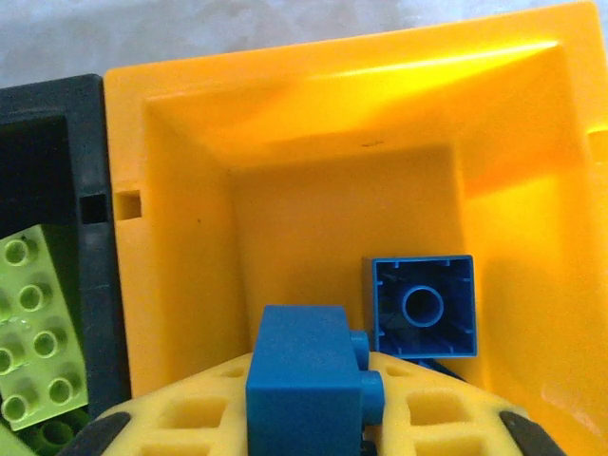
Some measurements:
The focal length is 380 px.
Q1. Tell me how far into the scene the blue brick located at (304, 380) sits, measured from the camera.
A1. about 6.3cm

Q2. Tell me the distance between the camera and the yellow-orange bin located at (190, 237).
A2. about 11.1cm

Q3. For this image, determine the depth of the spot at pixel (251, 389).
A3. about 6.1cm

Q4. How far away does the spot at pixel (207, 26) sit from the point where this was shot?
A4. about 17.5cm

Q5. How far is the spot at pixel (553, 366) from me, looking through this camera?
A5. about 10.5cm

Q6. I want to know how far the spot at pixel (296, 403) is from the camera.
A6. about 6.2cm

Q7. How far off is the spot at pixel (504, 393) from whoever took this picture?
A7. about 13.7cm

